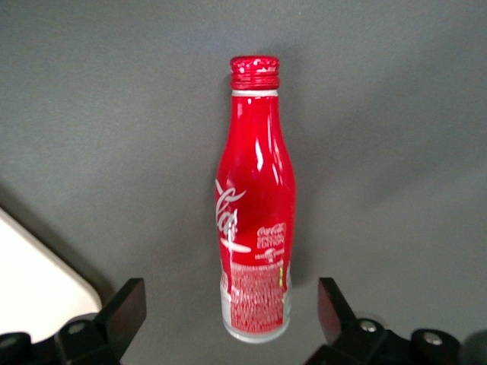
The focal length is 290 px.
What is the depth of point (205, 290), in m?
0.24
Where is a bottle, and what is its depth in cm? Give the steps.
Pixel: (256, 185)
Opposite edges: (255, 55), (255, 342)
Span in the image = 342 - 55 = 287 px
Physical span ~ 17.5 cm
Depth = focal length * physical span / span in the image = 290 * 17.5 / 287 = 17.7 cm
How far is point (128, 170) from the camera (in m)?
0.20
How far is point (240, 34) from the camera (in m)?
0.18
